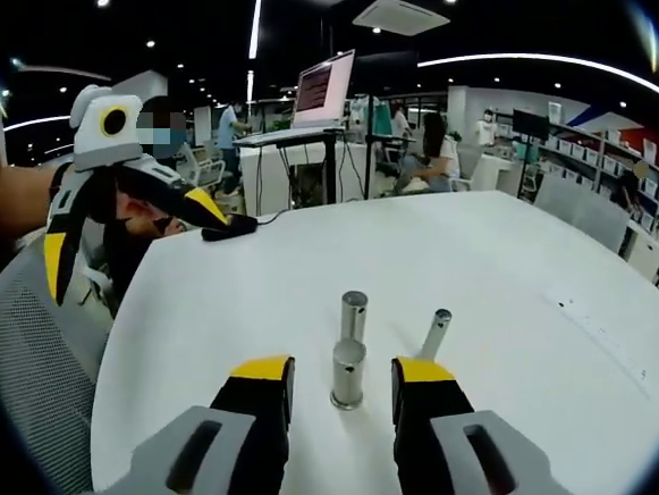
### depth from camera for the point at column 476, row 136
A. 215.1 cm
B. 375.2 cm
B. 375.2 cm

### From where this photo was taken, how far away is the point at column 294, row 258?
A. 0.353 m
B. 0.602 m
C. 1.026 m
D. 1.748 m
A. 0.353 m

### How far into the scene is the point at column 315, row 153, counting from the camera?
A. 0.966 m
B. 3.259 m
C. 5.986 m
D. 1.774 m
D. 1.774 m

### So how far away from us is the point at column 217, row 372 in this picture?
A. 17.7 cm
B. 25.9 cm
A. 17.7 cm

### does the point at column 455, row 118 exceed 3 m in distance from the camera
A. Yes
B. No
A. Yes

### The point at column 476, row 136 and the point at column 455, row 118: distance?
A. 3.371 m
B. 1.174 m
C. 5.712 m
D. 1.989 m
B. 1.174 m

